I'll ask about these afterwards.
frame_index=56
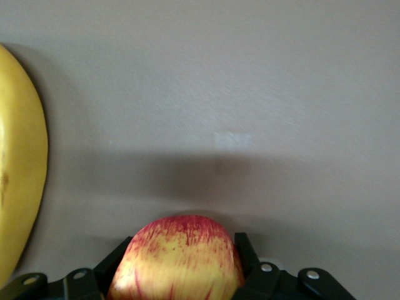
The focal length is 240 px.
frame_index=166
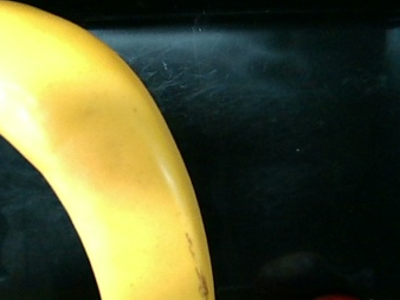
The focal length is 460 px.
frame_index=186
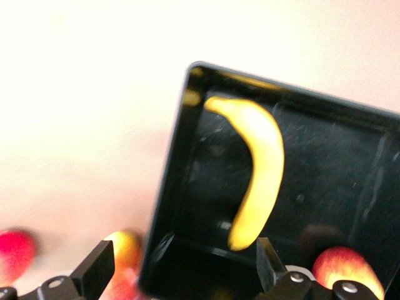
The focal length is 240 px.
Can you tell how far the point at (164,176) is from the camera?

Approximately 223 mm

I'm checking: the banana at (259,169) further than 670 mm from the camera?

Nope

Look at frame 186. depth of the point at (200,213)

Approximately 330 mm

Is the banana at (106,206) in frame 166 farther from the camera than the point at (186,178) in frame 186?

Nope

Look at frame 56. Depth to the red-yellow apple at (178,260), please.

Approximately 102 mm

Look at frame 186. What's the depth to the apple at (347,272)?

Approximately 269 mm

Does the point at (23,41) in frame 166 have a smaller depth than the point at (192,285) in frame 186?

Yep

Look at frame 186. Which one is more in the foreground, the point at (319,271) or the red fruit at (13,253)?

The point at (319,271)

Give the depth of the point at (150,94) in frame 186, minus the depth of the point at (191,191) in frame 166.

180 mm

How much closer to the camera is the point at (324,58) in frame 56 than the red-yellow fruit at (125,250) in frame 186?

156 mm

